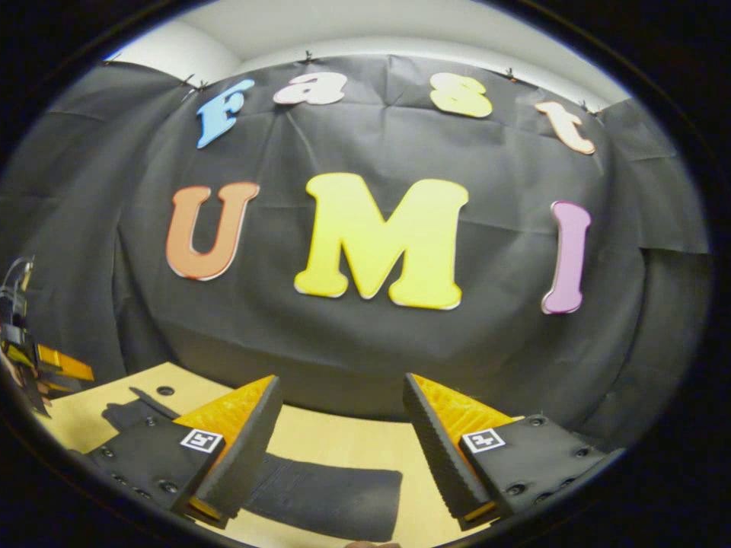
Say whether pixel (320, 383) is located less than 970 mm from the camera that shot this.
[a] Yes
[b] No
a
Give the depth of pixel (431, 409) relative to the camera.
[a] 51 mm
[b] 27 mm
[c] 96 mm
c
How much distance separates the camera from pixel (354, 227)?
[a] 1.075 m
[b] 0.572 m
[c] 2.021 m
b
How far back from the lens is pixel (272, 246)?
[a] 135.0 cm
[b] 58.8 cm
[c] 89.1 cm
b
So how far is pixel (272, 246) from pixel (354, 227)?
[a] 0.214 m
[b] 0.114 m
a
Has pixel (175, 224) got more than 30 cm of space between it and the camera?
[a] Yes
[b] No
a
